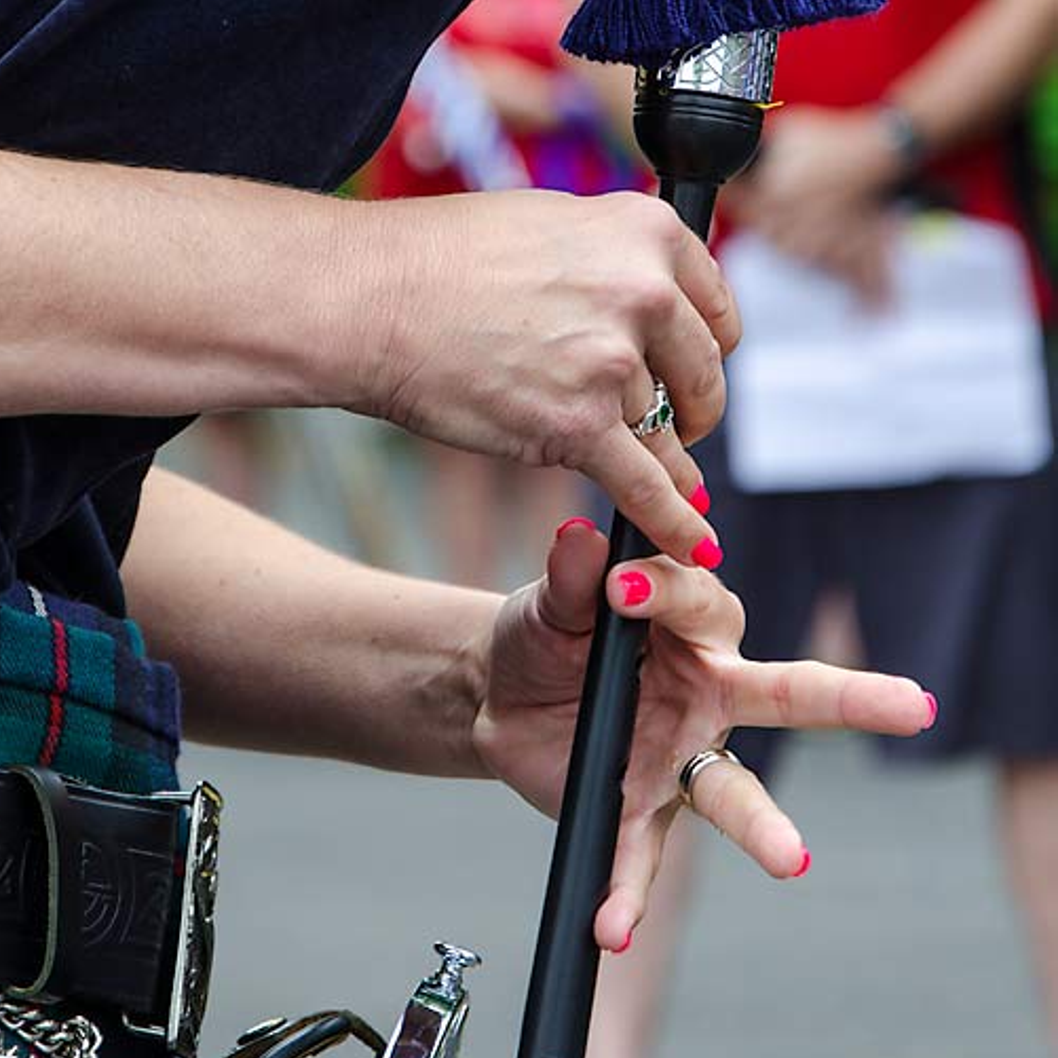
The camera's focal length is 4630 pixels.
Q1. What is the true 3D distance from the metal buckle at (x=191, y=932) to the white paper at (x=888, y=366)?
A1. Just about 1.97 m.

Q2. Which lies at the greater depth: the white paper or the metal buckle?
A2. The white paper, by depth.

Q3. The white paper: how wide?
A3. Around 0.21 m, I'd say.

